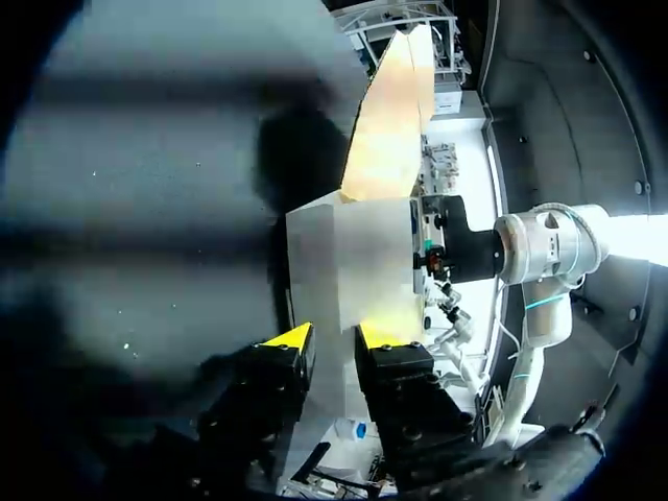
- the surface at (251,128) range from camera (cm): 11.6
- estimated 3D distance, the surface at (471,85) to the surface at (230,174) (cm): 567.9
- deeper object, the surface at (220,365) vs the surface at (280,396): surface at (220,365)
